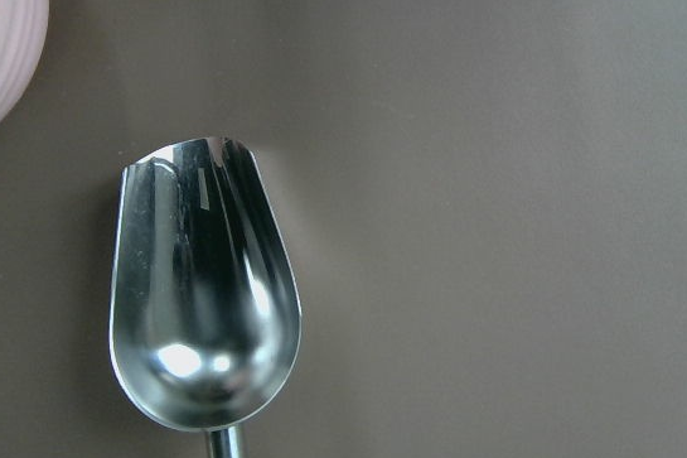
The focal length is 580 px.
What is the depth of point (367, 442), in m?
0.333
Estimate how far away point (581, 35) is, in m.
0.321
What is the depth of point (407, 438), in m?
0.332
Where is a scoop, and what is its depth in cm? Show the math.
Position in the image: (204, 297)
Edge pixels: (198, 430), (216, 138)
Size in pixels = √((216 - 198)² + (430 - 138)²) = 293 px
Real size ≈ 15.0 cm
Distance = focal length × real size / size in pixels = 580 × 15.0 / 293 = 29.7 cm
